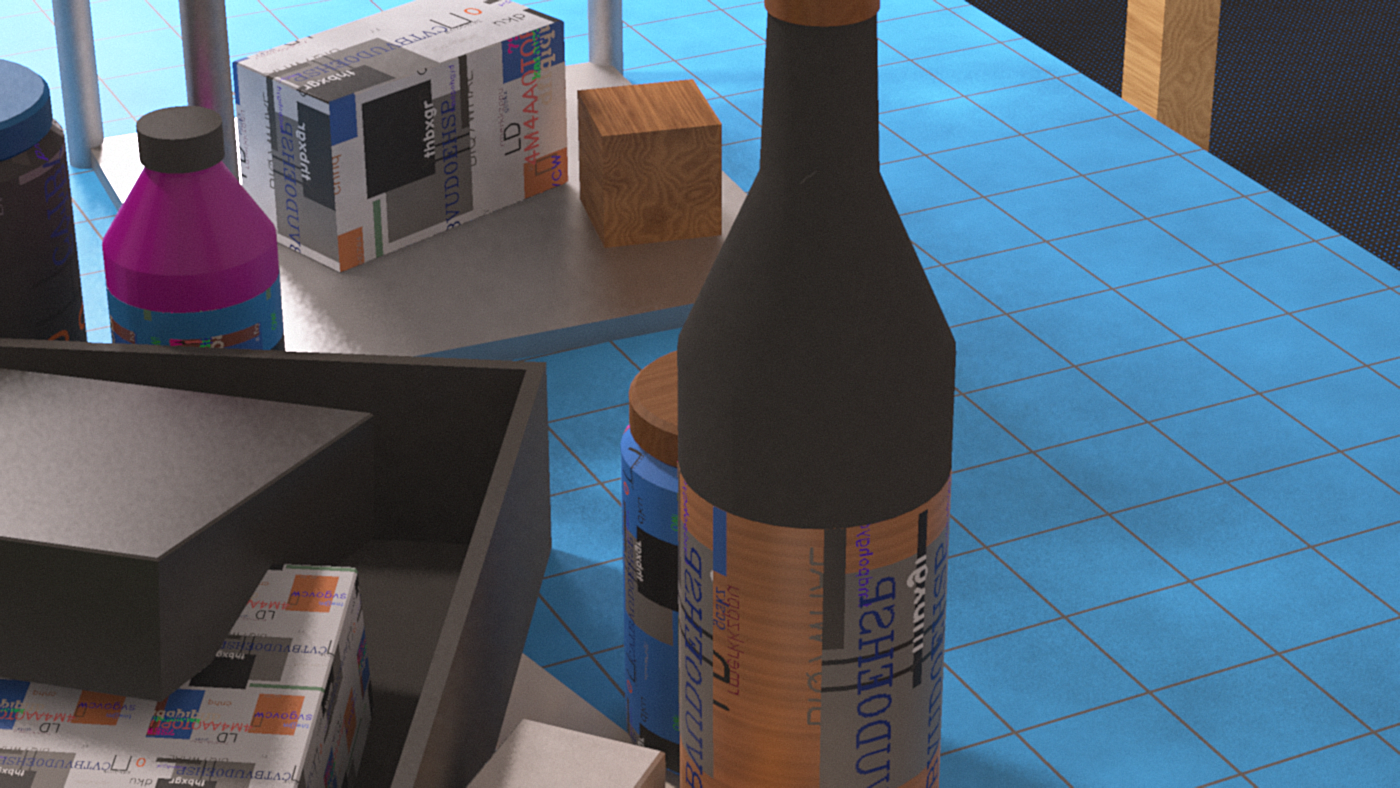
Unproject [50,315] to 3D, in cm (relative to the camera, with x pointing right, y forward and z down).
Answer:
(-23.8, 111.4, -2.9)

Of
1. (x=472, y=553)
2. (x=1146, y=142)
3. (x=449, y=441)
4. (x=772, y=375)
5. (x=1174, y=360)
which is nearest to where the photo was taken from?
(x=772, y=375)

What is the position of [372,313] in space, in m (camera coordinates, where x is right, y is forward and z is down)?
(-0.133, 1.237, -0.033)

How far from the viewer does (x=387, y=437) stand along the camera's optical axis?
3.514 feet

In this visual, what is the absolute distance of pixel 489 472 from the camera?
1074 millimetres

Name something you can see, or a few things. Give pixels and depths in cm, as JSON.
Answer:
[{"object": "box", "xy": [402, 125], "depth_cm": 126.7}]

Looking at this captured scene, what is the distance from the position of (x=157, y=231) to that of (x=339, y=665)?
0.23 m

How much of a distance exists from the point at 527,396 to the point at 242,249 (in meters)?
0.12

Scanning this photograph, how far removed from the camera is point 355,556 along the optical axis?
1081 mm

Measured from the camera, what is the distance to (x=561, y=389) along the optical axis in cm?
120.0

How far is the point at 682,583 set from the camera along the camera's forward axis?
851 millimetres

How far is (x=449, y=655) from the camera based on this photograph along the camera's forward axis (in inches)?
35.16

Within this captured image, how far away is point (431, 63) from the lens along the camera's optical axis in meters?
1.27

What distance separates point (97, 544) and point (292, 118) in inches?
16.96

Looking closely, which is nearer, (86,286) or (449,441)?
(449,441)

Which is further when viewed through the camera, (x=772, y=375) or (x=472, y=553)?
(x=472, y=553)

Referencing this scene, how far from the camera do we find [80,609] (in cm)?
85.7

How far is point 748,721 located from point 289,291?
1.539ft
